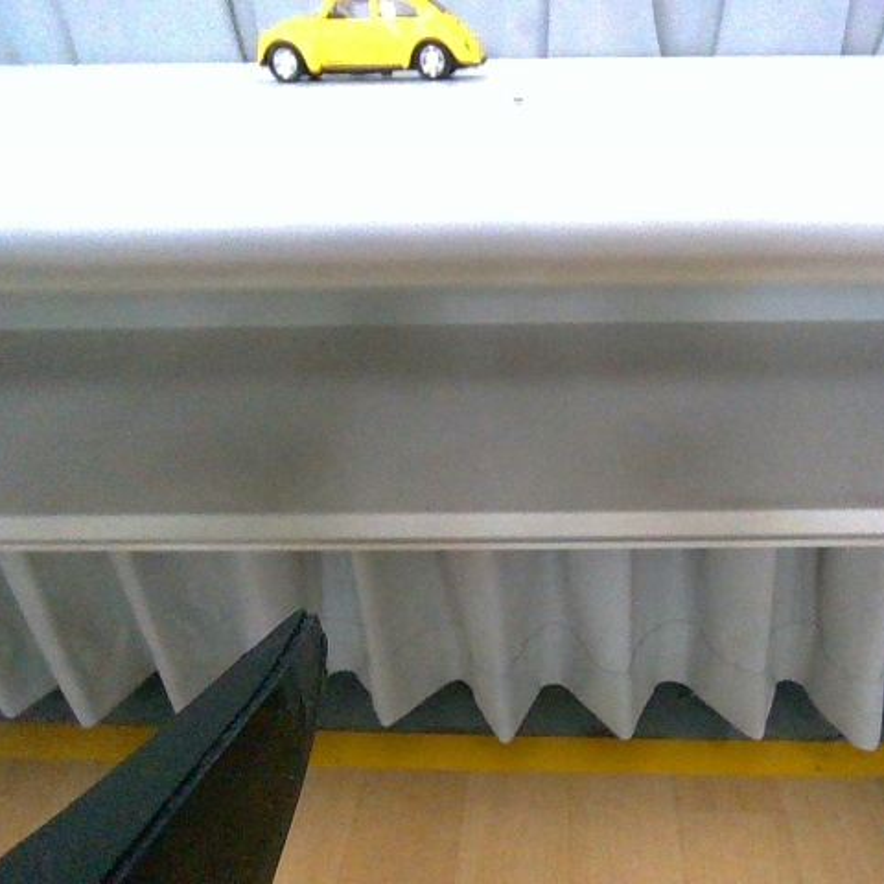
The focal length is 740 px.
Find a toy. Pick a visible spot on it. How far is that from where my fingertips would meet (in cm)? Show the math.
Where the fingertips would meet: at (586, 615), depth ≈ 10.0 cm
Toy: at (407, 37), depth ≈ 45.0 cm
Forward = object depth - fingertip depth = 45.0 - 10.0 = 35.0 cm
Right of the fingertips ≈ -8.3 cm
Down from the fingertips ≈ -27.8 cm
Straight-line distance = √(forward² + right² + down²) = √(35.0² + (-8.3)² + (-27.8)²) = 45.5 cm
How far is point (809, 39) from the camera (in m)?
0.554
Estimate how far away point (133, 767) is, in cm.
7.1
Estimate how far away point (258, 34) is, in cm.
51.3
